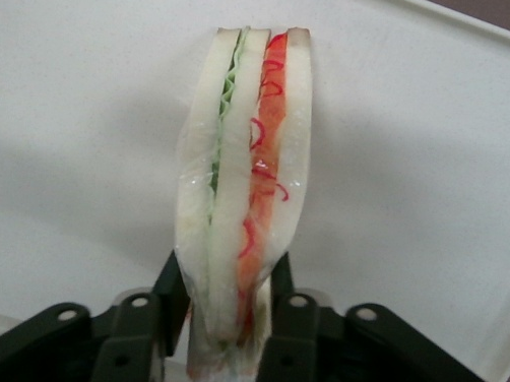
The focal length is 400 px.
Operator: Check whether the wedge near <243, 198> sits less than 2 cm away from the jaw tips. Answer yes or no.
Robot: no
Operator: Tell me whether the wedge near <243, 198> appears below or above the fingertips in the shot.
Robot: above
